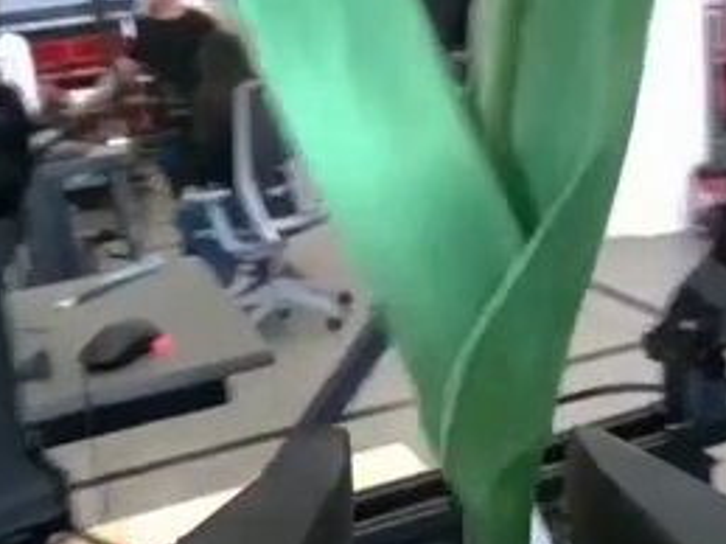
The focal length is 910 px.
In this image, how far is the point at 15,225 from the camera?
51.6 centimetres

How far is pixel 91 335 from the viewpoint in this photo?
1.19 meters

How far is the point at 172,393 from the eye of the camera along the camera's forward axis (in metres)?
1.04

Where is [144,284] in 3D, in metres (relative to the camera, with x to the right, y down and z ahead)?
(-0.341, 0.021, 1.425)

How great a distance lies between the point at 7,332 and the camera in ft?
1.82

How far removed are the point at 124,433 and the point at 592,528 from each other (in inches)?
42.38

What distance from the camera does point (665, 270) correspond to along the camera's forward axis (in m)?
4.17

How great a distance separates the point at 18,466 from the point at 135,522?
0.700ft

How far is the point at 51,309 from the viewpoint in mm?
1337

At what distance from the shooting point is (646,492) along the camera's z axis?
8.2 centimetres

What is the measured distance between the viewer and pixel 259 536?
0.07 metres

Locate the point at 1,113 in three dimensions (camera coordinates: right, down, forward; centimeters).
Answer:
(-18.6, -8.1, 47.4)

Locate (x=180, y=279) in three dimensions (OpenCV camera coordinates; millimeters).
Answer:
(-284, 12, 1427)

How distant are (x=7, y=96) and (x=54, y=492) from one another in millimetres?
307

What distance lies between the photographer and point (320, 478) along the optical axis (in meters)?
0.09
